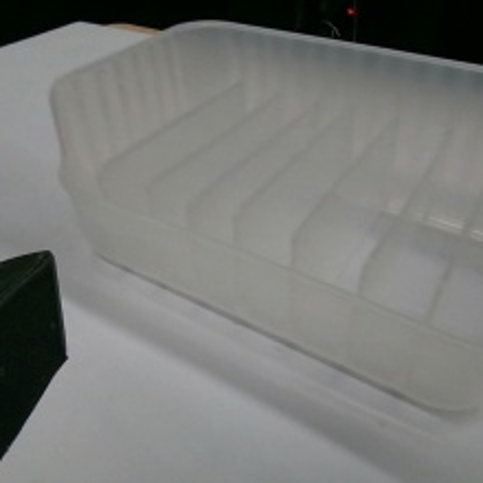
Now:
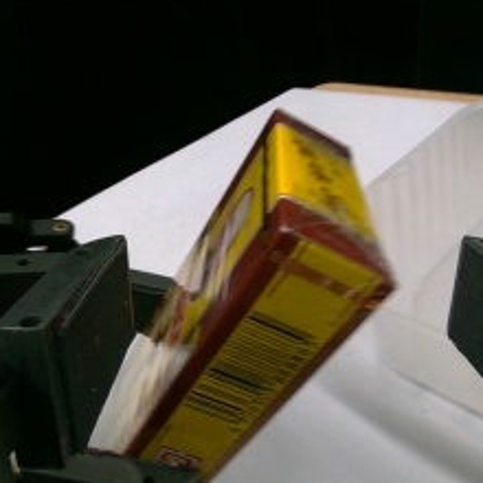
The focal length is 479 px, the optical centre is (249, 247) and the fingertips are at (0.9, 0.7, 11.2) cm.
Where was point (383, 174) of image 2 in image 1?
[83, 67]
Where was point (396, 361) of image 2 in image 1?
[103, 247]
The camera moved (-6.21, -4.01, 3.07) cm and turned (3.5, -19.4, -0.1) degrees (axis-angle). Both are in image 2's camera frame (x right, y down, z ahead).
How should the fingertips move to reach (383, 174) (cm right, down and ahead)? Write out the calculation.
Same point in image 1: (83, 67)
Lens distortion: small
Without the rotation = (83, 67) rotated by (-3.5, 19.4, 0.1) degrees = (253, 108)
Parallax in x = 253 - 383 = -130 px
Pixels from centre = 253 - 249 = 4 px
Depth = (focal length * move right - pixels from centre * move ahead) / parallax = (479 * (-6.21) - 4 * 3.07) / (-130) = (-2974.59 - 12.28) / (-130) = -2986.87 / (-130) = 23.0 cm
Right of the camera = (x - centre x) * depth / focal length = (383 - 249) * 23.0 / 479 = 6.4 cm
Down from the camera = (y - centre y) * depth / focal length = (174 - 247) * 23.0 / 479 = -3.5 cm
Offset = (right, down, depth) - fingertips = (6.4, -3.5, 23.0) - (0.9, 0.7, 11.2) = (5.5, -4.2, 11.8) cm
Between the fingers? no
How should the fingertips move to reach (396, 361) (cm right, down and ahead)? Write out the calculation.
Same point in image 1: (103, 247)
Lens distortion: small
Without the rotation = (103, 247) rotated by (-3.5, 19.4, 0.1) degrees = (269, 276)
Parallax in x = 269 - 396 = -127 px
Pixels from centre = 269 - 249 = 20 px
Depth = (focal length * move right - pixels from centre * move ahead) / parallax = (479 * (-6.21) - 20 * 3.07) / (-127) = (-2974.59 - 61.4) / (-127) = -3035.99 / (-127) = 23.9 cm
Right of the camera = (x - centre x) * depth / focal length = (396 - 249) * 23.9 / 479 = 7.3 cm
Down from the camera = (y - centre y) * depth / focal length = (361 - 247) * 23.9 / 479 = 5.7 cm
Offset = (right, down, depth) - fingertips = (7.3, 5.7, 23.9) - (0.9, 0.7, 11.2) = (6.4, 5.0, 12.7) cm
Between the fingers? no
